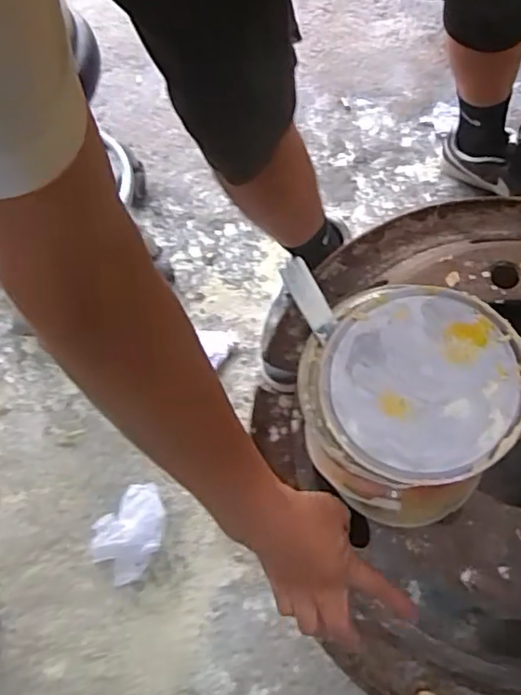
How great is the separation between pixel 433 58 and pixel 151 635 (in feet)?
3.615

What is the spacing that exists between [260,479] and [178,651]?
17.47 inches

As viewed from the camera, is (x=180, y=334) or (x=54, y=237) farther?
(x=180, y=334)

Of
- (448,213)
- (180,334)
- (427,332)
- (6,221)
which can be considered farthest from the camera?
(448,213)

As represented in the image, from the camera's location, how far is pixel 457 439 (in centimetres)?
40.4

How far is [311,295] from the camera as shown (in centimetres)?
45.1

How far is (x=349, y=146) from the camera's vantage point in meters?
1.087

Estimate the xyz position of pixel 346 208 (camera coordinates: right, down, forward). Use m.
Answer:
(0.160, -0.255, 1.032)

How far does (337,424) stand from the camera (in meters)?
0.431

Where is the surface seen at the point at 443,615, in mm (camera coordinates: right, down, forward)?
(169, 237, 548)

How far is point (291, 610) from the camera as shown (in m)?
0.542

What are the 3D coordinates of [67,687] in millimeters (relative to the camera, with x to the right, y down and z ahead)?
(-219, 396, 810)

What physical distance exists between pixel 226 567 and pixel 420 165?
2.407ft

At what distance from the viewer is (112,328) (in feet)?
1.154

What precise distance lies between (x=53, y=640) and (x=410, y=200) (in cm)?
83.1

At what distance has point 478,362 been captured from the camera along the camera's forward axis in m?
0.424

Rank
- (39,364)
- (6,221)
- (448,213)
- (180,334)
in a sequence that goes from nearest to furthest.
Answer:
(6,221), (180,334), (448,213), (39,364)

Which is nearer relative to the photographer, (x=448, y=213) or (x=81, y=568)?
(x=448, y=213)

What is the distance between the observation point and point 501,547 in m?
0.524

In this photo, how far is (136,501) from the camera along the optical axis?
873mm

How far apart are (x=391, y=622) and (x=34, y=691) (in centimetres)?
47.7

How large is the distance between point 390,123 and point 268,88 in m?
0.652

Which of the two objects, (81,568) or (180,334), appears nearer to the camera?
(180,334)
